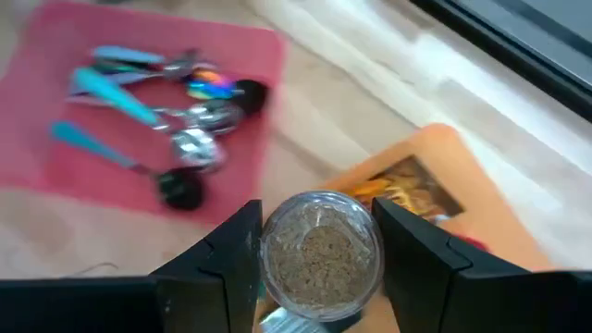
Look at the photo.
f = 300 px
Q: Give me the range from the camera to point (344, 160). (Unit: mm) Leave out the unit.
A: 319
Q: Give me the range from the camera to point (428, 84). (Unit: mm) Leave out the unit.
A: 342
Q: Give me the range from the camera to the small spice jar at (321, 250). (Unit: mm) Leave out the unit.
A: 86
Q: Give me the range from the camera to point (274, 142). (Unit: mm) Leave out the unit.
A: 326
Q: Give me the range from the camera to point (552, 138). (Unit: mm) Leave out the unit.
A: 323
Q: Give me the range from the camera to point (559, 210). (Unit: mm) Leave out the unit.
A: 302
